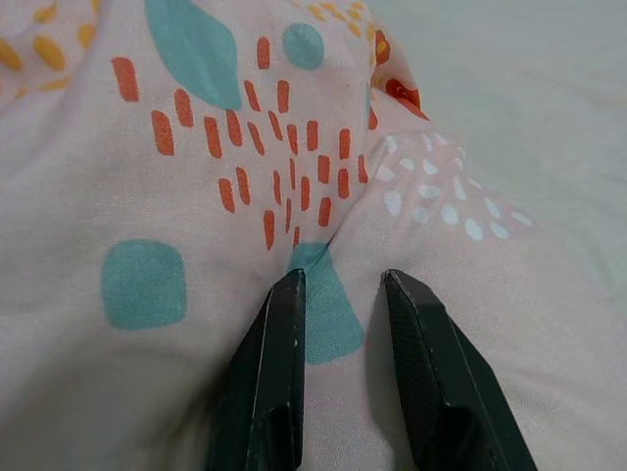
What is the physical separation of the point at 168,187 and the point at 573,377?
0.360ft

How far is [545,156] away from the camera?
0.291 metres

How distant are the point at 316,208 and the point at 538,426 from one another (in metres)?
0.076

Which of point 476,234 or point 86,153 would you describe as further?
point 476,234

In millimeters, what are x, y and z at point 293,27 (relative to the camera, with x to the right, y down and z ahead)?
(-5, -53, 105)

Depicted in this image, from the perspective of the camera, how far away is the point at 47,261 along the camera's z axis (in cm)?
5.8

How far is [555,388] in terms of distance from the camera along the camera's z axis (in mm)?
101

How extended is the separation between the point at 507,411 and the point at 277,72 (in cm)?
8.9

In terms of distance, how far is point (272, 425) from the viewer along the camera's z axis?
0.067 m

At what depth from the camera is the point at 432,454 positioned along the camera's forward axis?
2.93 inches

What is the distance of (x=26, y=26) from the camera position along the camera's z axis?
0.071 meters

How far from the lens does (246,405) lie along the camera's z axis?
68mm

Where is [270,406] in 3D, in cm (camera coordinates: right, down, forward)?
(-0.7, 2.9, 6.6)

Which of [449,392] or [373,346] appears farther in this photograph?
[373,346]

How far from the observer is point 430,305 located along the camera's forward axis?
8.9cm

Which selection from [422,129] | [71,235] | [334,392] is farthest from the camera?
[422,129]

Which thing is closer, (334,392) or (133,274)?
(133,274)

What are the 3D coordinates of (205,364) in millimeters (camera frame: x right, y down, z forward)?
(-20, 25, 75)

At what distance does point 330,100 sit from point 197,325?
7.3 centimetres

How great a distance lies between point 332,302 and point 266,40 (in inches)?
2.73

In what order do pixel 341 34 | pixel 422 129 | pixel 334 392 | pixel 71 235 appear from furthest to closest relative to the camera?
pixel 422 129 > pixel 341 34 > pixel 334 392 > pixel 71 235

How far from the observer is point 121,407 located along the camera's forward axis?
0.217ft

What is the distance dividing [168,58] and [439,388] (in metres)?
0.077
